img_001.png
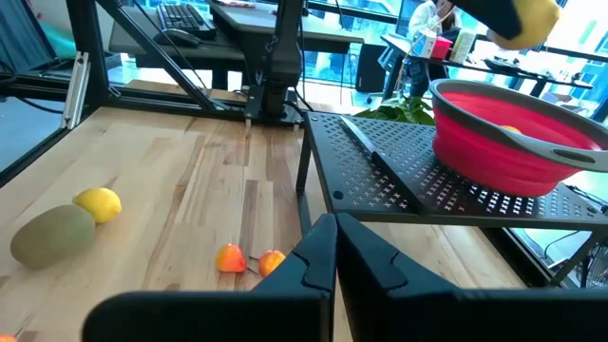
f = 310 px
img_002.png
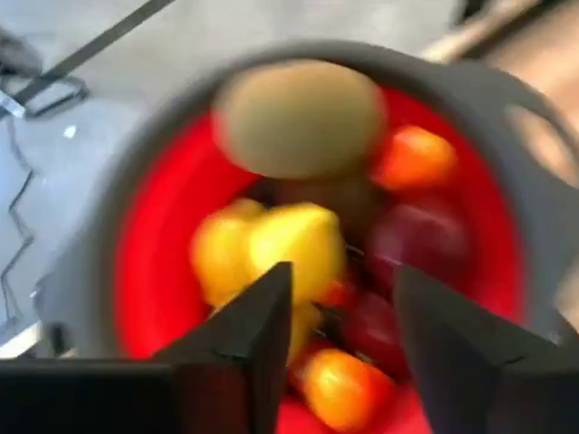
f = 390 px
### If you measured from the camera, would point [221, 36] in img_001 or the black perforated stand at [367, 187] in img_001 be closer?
the black perforated stand at [367, 187] in img_001

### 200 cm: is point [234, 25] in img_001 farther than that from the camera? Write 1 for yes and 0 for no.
0

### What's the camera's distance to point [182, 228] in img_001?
About 40.1 cm.

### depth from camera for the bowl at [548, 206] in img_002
14.3 cm or so.

